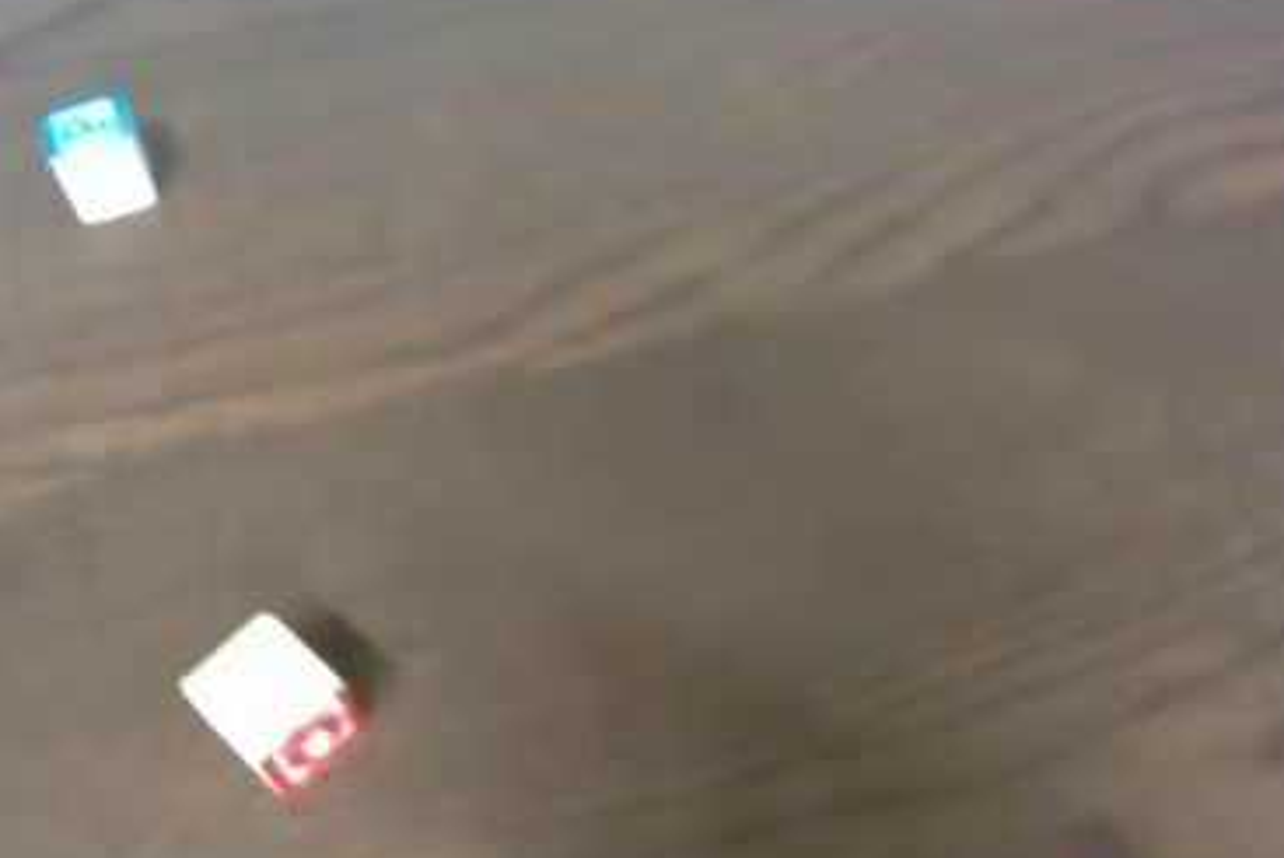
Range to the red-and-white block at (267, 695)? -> 286 millimeters
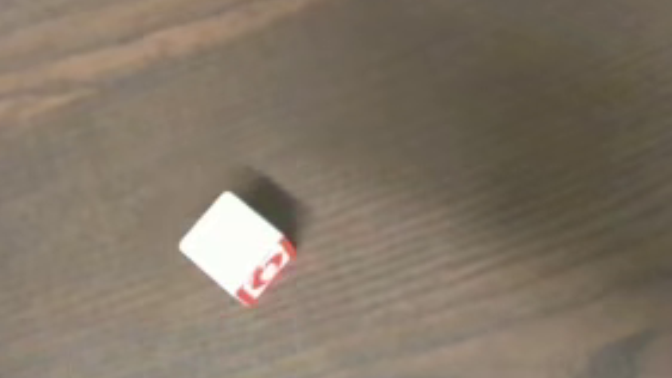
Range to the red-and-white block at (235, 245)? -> 300 millimeters
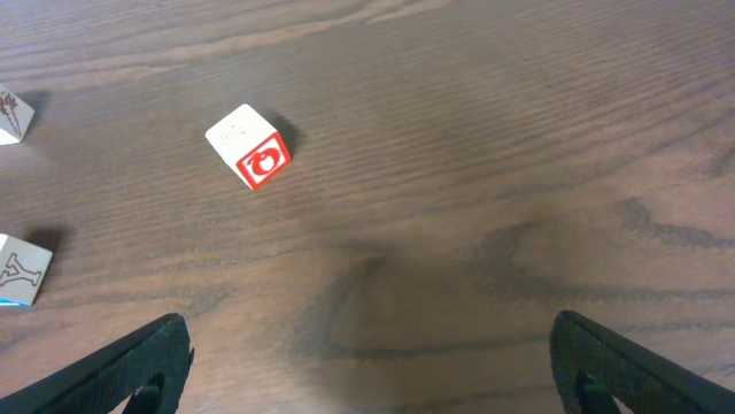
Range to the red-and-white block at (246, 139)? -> 199 millimeters
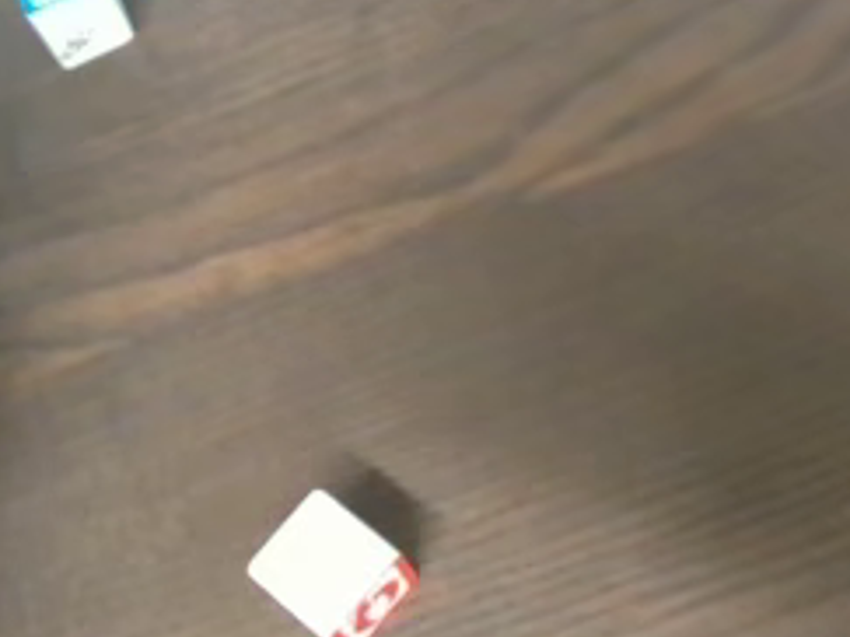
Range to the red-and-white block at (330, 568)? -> 300 millimeters
